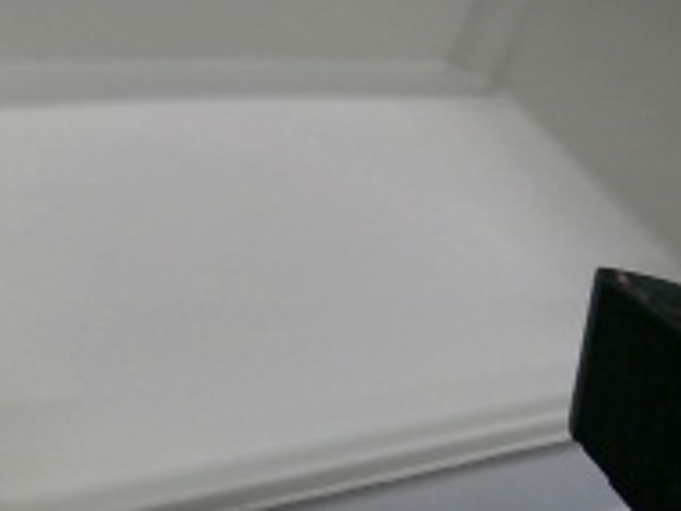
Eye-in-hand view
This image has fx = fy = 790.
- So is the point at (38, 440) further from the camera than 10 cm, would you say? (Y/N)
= Y
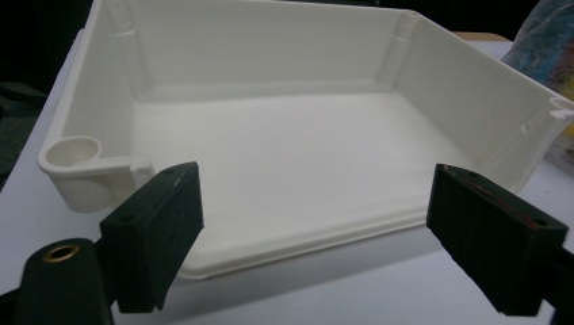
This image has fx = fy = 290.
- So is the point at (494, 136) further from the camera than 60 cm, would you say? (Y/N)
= N
